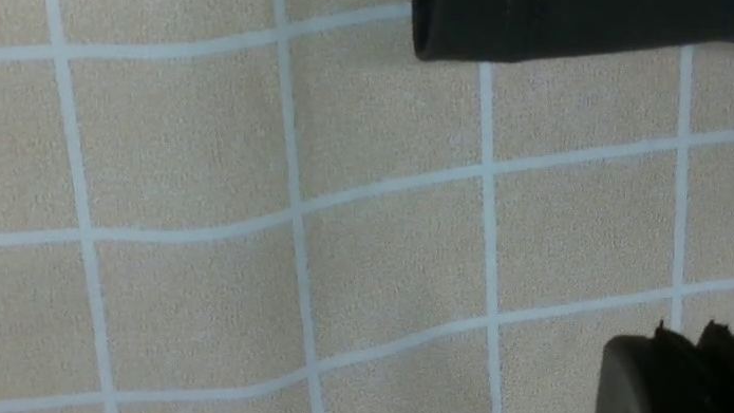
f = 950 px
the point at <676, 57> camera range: 0.22 m.
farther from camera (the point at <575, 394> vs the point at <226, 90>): The point at <575, 394>.
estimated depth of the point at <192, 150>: 0.20 m.
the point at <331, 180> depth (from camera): 0.21 m.
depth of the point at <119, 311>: 0.21 m.
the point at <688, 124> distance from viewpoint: 0.23 m.
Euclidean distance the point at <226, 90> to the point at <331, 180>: 0.03 m.
